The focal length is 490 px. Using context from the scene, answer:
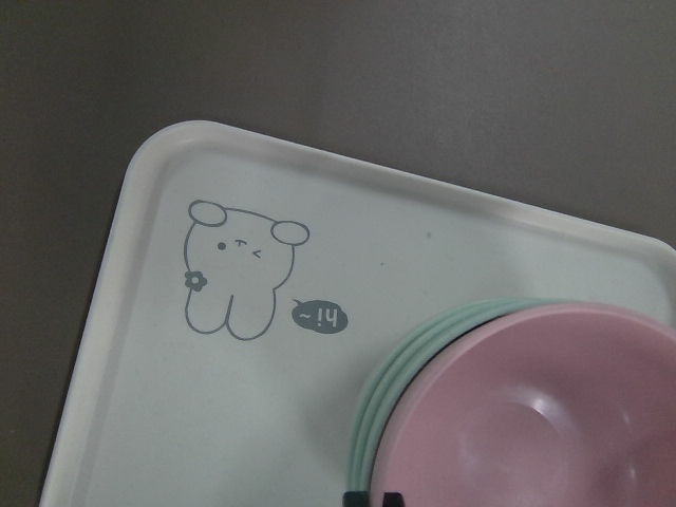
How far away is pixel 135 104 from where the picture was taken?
0.24m

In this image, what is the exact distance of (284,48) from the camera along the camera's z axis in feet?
0.83

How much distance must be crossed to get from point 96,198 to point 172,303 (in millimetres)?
61

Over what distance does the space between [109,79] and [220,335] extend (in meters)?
0.13

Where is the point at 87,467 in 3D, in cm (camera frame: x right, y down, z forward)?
(-11.3, 9.5, 22.1)

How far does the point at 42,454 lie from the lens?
22.0 cm

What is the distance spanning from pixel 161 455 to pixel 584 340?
19.1 centimetres

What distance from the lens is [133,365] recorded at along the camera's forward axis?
22.8 centimetres

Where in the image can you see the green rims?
(386, 390)

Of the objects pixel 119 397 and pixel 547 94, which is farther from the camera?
pixel 547 94

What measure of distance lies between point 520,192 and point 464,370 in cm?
11.8

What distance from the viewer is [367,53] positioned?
26.0 cm

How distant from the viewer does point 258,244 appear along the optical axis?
242 millimetres

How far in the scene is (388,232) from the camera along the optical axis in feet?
0.83

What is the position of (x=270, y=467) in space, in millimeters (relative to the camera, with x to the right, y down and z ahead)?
(-32, 101, 236)

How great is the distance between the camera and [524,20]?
0.912ft

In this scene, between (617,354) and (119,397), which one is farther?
(119,397)

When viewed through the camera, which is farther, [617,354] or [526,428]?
[526,428]

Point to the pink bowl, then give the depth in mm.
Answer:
[550,424], 216 mm
